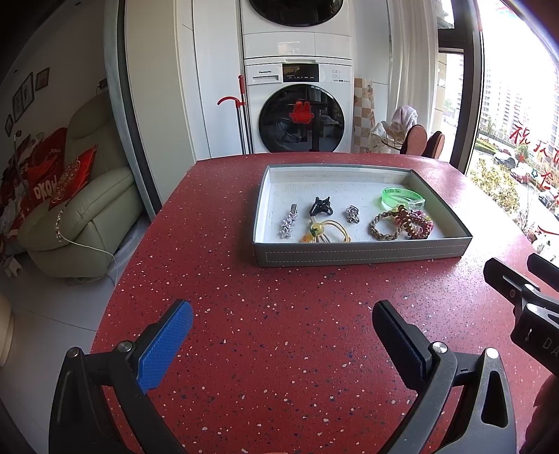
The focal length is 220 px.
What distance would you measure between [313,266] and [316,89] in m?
1.113

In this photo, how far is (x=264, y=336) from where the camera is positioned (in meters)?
0.178

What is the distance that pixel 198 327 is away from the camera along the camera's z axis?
0.186 metres

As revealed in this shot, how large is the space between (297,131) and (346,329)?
3.823 ft

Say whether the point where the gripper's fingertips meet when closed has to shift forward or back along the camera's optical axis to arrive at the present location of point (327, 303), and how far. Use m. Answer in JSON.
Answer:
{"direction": "forward", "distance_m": 0.070}

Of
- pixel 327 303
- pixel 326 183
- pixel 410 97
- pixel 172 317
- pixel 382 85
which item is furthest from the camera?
pixel 382 85

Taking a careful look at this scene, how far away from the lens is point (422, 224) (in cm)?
25.0

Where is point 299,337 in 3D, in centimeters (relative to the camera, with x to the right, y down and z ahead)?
(1.6, 8.7, 17.6)

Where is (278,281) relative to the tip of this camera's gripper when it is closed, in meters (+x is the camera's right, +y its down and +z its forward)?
(-0.003, 0.010, 0.093)

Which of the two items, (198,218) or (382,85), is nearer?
(198,218)

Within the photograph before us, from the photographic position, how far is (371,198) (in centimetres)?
33.2

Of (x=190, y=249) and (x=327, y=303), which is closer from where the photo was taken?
(x=327, y=303)

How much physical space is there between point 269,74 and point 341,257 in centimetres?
110.7

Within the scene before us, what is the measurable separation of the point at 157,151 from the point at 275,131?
0.650m

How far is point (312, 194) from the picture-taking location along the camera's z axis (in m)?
0.346

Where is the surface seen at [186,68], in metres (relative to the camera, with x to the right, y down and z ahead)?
(-0.435, -0.773, 0.676)

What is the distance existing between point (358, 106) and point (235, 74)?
74.6cm

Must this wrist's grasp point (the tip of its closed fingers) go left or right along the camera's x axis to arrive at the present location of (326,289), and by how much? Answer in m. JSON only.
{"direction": "right", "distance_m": 0.046}

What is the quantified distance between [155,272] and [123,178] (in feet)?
3.049

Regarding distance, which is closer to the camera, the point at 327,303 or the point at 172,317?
the point at 172,317

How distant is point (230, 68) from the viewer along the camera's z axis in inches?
34.03

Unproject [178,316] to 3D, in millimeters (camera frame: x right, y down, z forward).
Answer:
(-49, 37, 90)

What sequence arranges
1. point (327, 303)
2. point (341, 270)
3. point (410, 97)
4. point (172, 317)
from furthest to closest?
point (410, 97) > point (341, 270) > point (327, 303) > point (172, 317)

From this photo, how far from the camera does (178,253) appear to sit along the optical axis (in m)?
0.266

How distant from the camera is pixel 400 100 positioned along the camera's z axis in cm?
90.6

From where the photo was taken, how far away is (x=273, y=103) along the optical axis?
1002 mm

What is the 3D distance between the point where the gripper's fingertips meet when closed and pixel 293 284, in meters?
0.092
